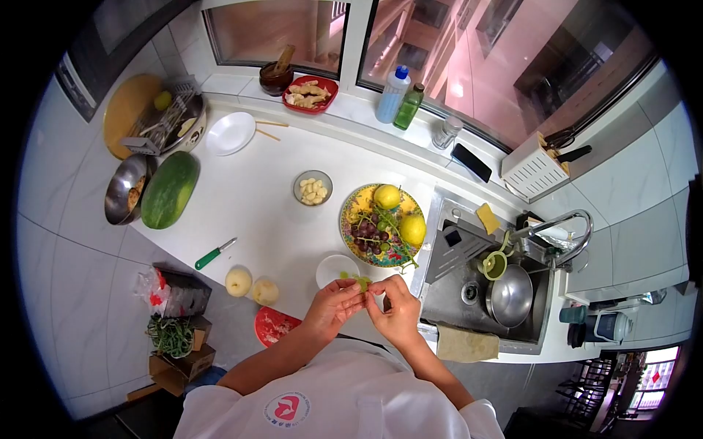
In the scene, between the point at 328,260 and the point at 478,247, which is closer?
the point at 328,260

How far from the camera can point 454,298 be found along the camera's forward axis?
0.91 metres

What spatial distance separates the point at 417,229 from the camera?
0.61 metres

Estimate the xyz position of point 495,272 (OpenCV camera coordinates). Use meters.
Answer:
(0.574, 0.183, 0.833)

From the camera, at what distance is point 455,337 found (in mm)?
626

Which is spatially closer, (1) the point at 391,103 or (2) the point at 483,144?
(1) the point at 391,103

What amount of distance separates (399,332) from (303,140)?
2.326 ft

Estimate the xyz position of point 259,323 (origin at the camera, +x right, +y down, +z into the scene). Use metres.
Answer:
(-0.576, 0.527, 1.093)

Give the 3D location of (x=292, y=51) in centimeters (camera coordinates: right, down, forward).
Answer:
(-21.7, -56.2, 51.6)

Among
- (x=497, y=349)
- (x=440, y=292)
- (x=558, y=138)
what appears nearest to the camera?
(x=558, y=138)

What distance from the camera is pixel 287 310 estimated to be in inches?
22.33

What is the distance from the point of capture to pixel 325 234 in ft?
2.12

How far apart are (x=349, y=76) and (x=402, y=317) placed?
71.6 centimetres

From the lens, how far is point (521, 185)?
2.148 feet

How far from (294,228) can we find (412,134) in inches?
19.18

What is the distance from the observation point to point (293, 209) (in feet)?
2.17

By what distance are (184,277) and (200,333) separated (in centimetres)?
38.4

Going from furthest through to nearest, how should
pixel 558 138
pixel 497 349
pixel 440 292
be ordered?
1. pixel 440 292
2. pixel 497 349
3. pixel 558 138

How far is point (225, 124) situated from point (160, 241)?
1.720 feet

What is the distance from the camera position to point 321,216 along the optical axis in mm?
665

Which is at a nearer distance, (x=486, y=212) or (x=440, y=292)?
(x=486, y=212)

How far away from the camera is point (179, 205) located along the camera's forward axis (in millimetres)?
546

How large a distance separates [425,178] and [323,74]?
52.8 cm
